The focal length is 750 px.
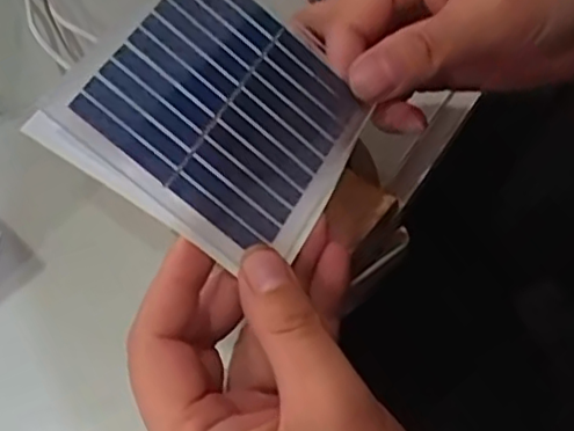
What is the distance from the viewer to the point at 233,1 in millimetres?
262

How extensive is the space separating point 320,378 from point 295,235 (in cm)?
5.5

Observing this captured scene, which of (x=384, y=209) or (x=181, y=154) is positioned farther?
(x=384, y=209)

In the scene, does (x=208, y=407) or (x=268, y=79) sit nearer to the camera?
(x=208, y=407)

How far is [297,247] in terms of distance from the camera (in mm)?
253

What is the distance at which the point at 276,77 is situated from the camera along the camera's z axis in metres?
0.265

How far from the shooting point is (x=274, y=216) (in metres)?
0.252

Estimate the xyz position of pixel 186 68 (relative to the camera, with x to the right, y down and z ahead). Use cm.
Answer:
(-3.4, -4.9, 24.7)

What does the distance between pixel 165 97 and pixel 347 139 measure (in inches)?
2.75

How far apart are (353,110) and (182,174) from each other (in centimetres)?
7.3

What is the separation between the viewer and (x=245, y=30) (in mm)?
263

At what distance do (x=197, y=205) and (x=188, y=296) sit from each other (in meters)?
0.030

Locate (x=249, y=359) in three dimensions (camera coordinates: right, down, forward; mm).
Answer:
(-13, 49, 252)

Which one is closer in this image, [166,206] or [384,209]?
[166,206]

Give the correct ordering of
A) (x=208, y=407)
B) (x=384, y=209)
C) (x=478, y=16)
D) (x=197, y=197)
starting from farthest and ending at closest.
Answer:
(x=384, y=209) → (x=478, y=16) → (x=197, y=197) → (x=208, y=407)

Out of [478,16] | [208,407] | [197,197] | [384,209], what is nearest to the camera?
[208,407]

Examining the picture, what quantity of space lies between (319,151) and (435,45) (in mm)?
56

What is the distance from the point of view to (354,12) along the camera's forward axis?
0.284m

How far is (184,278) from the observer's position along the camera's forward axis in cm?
23.1

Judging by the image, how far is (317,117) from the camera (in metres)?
0.270

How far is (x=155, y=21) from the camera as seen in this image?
0.245m

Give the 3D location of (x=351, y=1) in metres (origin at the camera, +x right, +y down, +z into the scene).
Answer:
(0.025, -0.082, 0.289)

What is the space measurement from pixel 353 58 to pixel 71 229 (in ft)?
0.528
